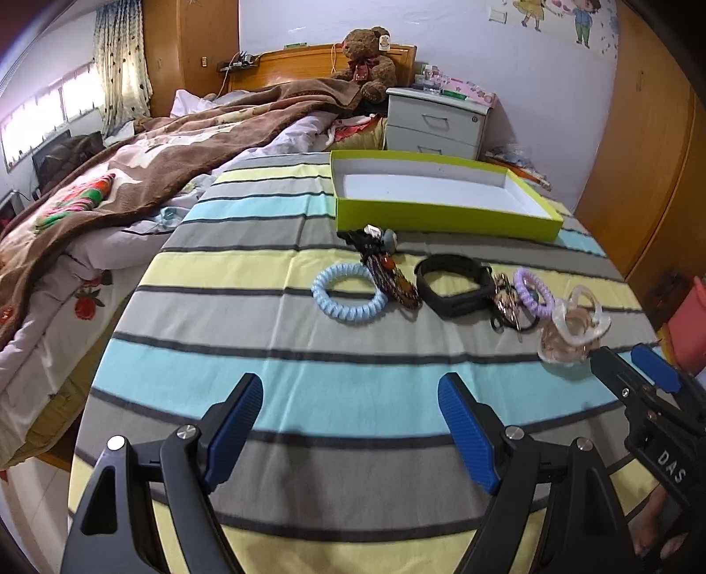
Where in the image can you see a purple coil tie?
[533, 292]

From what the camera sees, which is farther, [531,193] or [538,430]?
[531,193]

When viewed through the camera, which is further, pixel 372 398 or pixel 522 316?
pixel 522 316

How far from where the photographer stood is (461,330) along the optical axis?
17.7 cm

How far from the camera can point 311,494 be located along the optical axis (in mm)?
108

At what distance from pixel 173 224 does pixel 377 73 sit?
3.364 ft

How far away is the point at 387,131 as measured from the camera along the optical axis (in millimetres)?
955

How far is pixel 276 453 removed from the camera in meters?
0.121

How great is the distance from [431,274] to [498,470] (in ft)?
0.561

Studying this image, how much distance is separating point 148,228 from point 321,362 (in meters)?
0.444

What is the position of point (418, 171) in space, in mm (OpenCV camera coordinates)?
(97, -185, 339)

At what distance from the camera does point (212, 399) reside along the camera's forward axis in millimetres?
138

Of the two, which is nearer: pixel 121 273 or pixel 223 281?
pixel 223 281

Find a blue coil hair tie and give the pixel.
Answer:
(349,296)

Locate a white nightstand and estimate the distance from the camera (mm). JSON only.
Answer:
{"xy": [435, 124], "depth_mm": 844}

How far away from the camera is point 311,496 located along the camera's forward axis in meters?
0.107

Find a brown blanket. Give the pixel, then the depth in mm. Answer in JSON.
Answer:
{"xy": [133, 177], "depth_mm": 552}

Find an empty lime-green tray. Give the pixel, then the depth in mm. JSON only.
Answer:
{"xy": [441, 194], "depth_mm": 308}

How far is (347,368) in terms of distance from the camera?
6.19 inches

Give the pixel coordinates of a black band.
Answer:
[455, 285]

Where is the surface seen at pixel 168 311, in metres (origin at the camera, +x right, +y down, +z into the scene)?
(-0.142, 0.006, 0.179)

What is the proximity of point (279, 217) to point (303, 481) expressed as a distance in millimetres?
237

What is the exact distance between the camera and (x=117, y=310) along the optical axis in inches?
14.82
